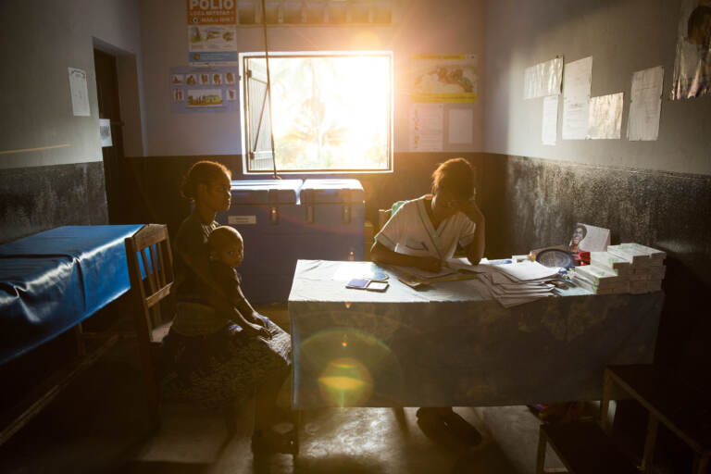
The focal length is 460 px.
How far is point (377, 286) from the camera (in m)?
1.968
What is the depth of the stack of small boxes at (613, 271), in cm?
185.4
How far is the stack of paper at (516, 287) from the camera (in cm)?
198.6
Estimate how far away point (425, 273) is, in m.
2.141
